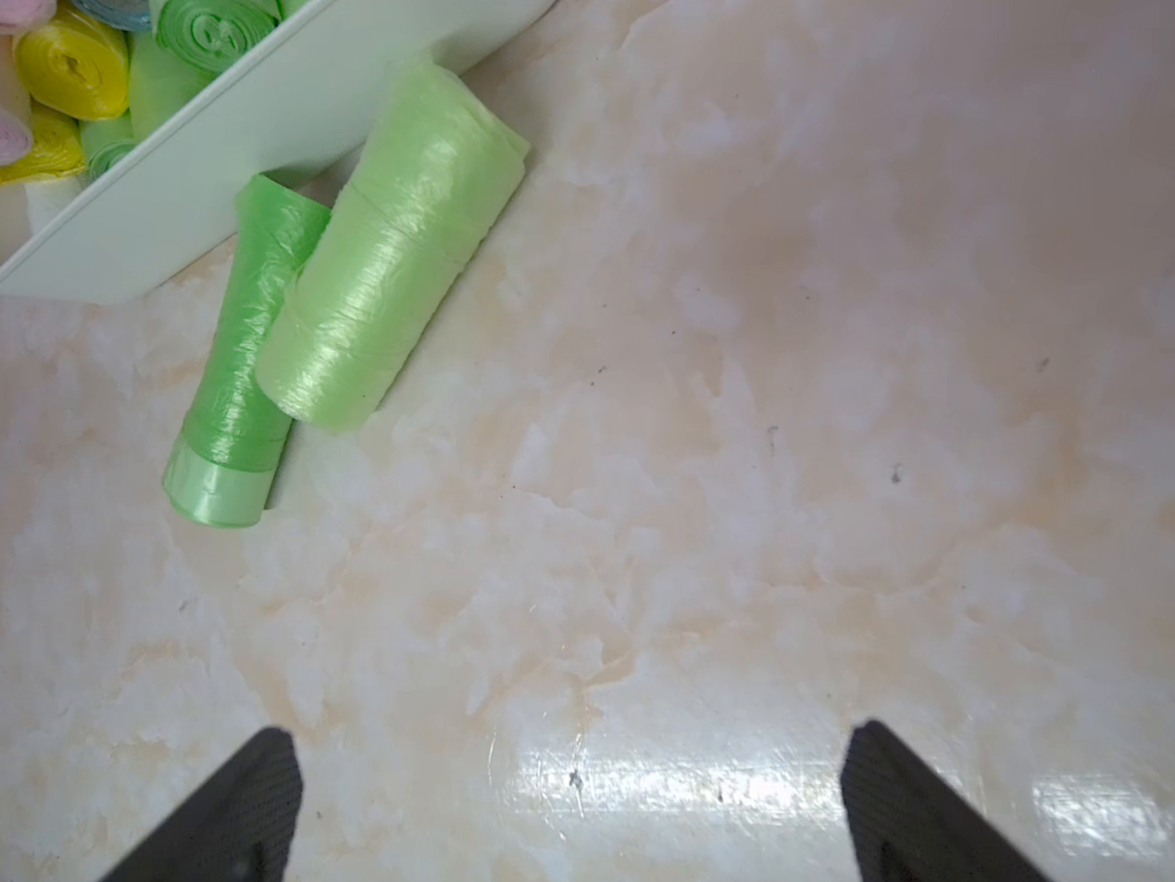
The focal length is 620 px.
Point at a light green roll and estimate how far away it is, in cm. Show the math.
Pixel: (428, 191)
Edge pixels: (312, 422), (474, 96)
Span in pixels = sqrt((474 - 312)^2 + (422 - 96)^2) = 364 px
True span ≈ 13.2 cm
Distance from the camera = focal length * true span / span in pixels = 620 * 13.2 / 364 = 22.5 cm
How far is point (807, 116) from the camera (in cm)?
21.1
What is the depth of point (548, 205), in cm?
25.3
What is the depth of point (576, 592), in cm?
24.3
